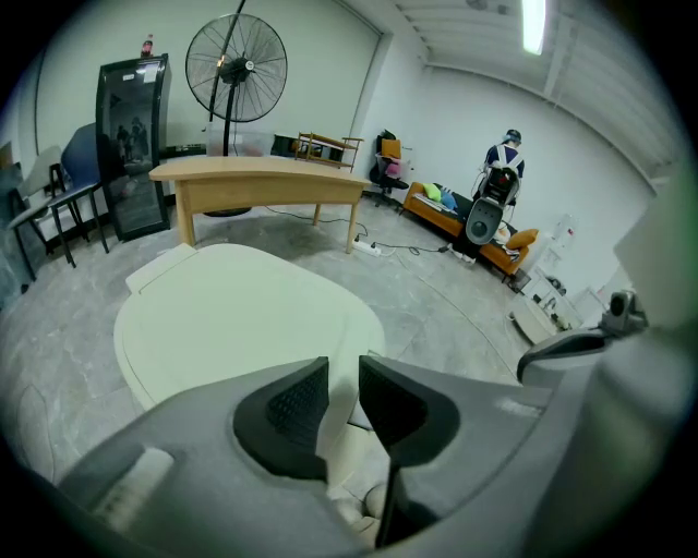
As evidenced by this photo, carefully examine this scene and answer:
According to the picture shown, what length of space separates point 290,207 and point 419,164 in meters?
2.299

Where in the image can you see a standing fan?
(236, 65)

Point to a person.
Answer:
[503,164]

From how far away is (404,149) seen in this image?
2.208 meters

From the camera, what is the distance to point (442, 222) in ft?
6.151

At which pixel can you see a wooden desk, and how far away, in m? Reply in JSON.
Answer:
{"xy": [262, 176], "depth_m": 0.421}

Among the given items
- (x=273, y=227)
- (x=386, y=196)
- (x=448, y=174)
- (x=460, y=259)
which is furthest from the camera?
(x=386, y=196)

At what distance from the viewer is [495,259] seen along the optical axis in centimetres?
160.9

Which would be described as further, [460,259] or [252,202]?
[460,259]

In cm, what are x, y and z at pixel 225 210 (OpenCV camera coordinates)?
(-92.6, -51.3, 106.3)

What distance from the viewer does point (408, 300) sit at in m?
0.866

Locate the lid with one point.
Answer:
(240, 317)

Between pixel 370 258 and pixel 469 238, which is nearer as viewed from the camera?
pixel 370 258

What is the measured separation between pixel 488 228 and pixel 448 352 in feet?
4.689

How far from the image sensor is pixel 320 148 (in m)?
2.134

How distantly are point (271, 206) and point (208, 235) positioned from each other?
0.665 meters

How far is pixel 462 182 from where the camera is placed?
6.517 ft

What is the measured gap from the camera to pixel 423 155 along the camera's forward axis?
2.184 meters

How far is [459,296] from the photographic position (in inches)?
41.18

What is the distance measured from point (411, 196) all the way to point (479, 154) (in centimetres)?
130.0

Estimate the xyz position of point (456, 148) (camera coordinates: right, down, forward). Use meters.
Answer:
(1.689, -1.951, 1.838)
